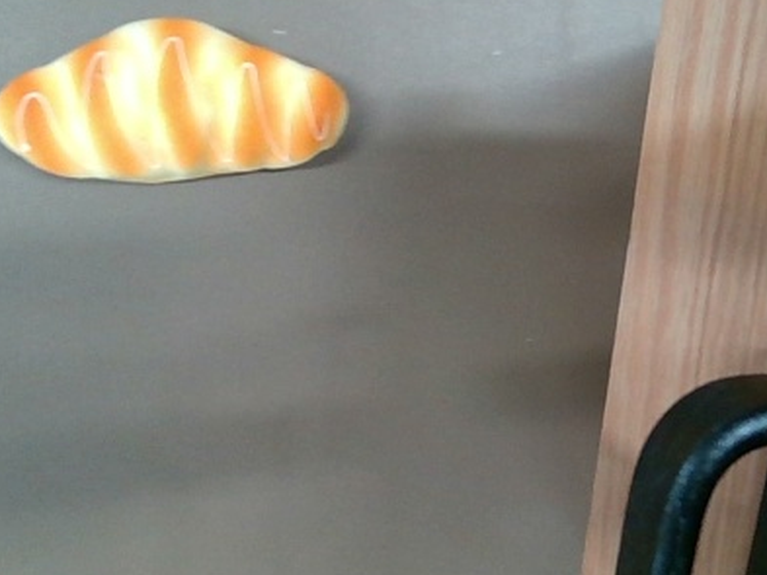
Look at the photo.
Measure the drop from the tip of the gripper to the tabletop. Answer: approx. 21.4 centimetres
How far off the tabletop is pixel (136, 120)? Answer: approx. 3.6 centimetres
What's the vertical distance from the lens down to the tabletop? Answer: approx. 35.6 centimetres
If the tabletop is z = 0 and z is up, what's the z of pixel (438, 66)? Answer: approx. 0.0 centimetres
